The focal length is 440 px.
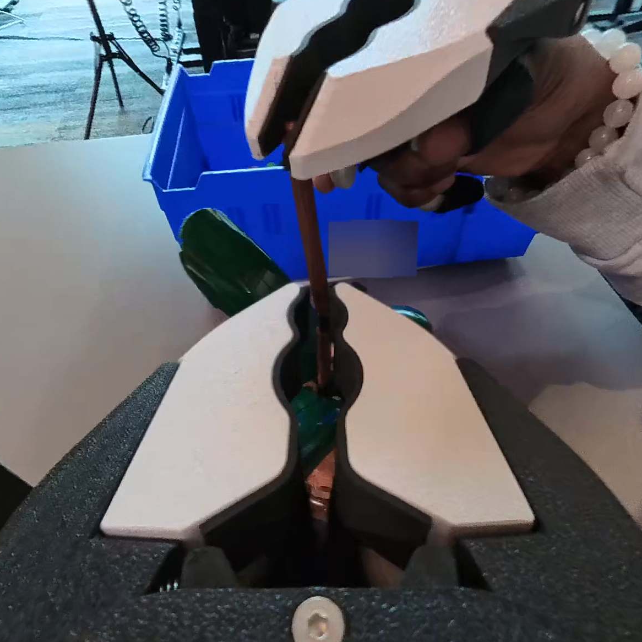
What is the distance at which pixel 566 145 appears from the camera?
0.635 feet

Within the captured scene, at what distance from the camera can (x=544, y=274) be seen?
36.3 centimetres

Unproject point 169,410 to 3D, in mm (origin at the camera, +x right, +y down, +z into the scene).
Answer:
(-28, 17, 84)

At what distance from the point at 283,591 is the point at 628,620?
41 millimetres

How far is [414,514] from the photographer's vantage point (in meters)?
0.065

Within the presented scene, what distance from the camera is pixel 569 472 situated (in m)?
0.071

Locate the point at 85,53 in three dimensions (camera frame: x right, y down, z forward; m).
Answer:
(-1.387, -1.579, 2.599)

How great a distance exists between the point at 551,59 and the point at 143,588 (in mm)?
184

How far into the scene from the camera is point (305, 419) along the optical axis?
0.147m

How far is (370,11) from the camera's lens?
0.413 feet

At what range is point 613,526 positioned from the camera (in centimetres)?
6.4

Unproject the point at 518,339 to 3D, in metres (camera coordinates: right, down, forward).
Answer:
(0.143, 0.014, 0.321)

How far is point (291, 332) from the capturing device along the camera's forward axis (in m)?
0.103

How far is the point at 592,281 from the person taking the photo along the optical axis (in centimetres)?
35.6
